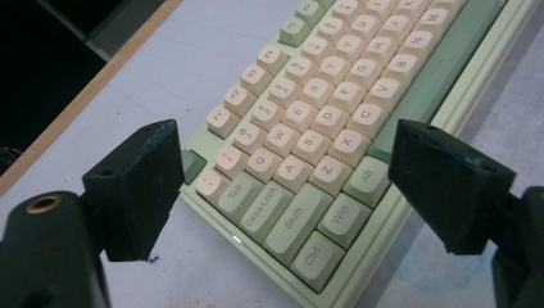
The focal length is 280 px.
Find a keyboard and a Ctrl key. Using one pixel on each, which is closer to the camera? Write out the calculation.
Keyboard: pixel (367, 63), depth ≈ 16.7 cm
Ctrl key: pixel (320, 256), depth ≈ 12.7 cm
Depths: 12.7 < 16.7
Closer to the camera: Ctrl key
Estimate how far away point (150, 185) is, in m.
0.080
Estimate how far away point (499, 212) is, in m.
0.067
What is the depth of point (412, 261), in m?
0.137
